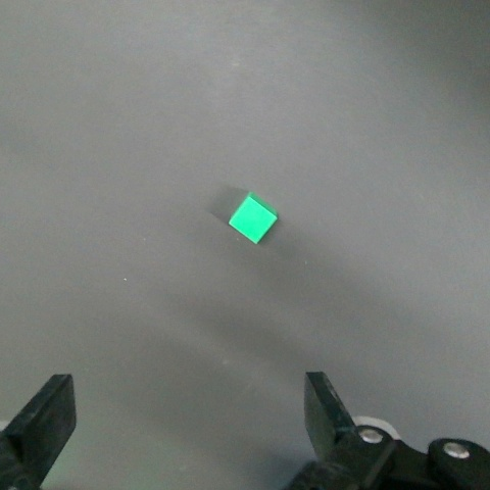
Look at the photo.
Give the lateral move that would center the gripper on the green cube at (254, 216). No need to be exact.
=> right: 5 centimeters
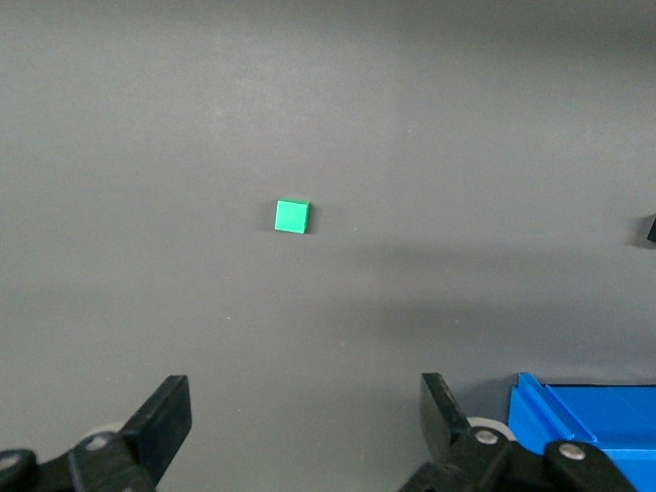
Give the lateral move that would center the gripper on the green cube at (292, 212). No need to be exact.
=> left: 4 centimeters
